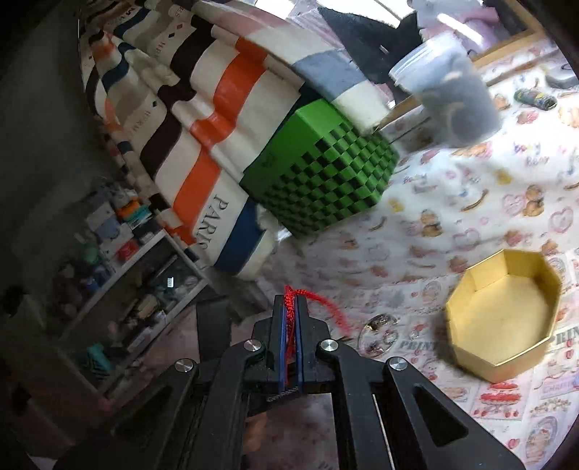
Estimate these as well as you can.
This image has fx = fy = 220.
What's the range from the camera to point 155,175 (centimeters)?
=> 40.0
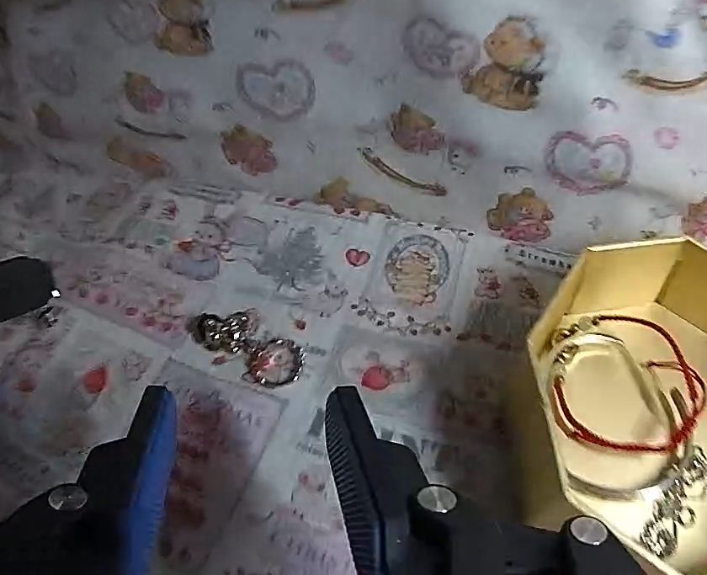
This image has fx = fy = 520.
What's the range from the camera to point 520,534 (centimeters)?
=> 7.9
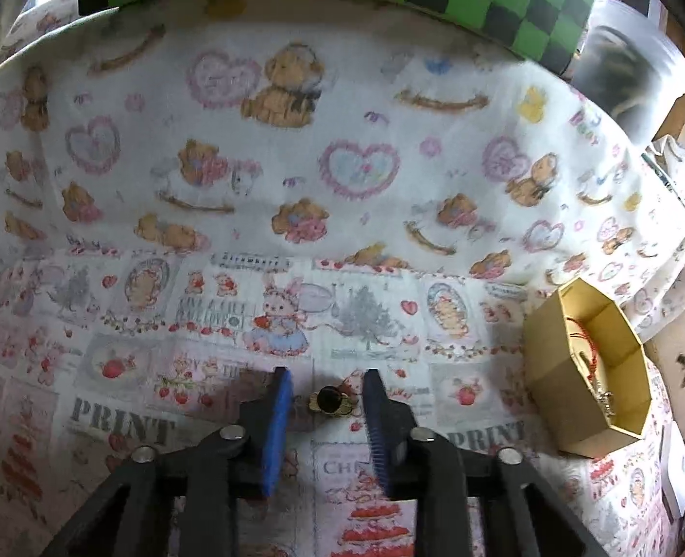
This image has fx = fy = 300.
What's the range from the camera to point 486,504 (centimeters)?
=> 5.4
